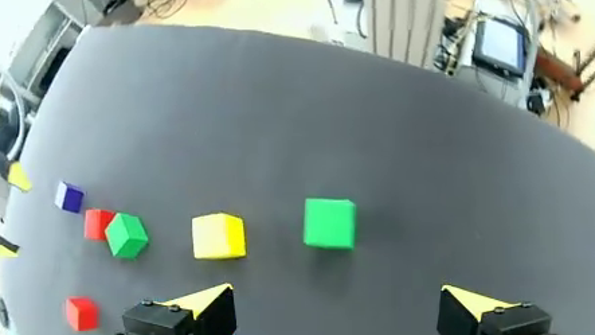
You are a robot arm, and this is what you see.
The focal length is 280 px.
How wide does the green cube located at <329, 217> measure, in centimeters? I'd put it at 3.2cm.
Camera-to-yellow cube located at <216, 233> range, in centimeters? 19.0cm, roughly.
